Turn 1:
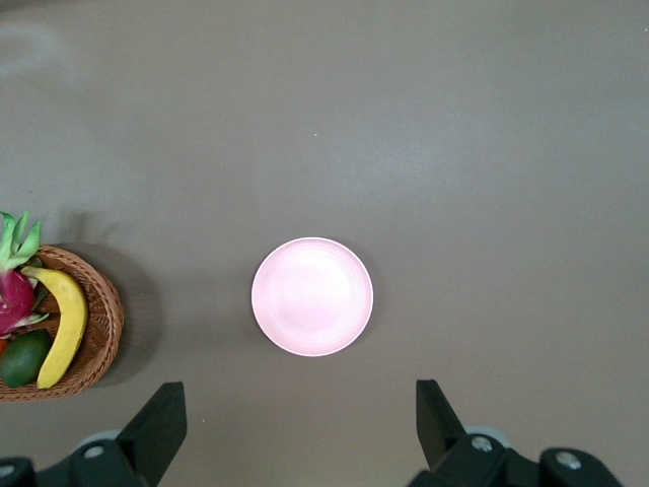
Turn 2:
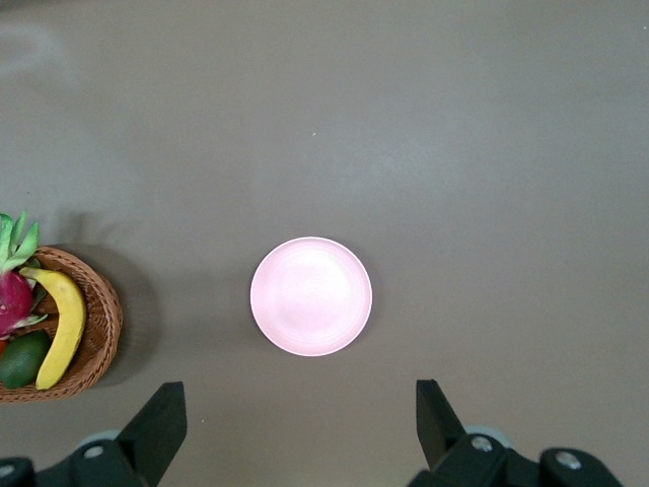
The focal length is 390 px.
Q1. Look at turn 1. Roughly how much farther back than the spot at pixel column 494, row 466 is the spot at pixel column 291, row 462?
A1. My estimate is 23.5 inches.

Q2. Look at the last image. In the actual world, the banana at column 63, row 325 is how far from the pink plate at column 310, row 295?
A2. The distance is about 15.3 inches.

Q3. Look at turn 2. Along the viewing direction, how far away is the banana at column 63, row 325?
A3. I'd say 23.8 inches.

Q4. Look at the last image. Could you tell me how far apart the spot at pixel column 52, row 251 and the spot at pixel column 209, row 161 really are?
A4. Around 10.8 inches, point to point.

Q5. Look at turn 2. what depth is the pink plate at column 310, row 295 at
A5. Somewhere near 25.9 inches.

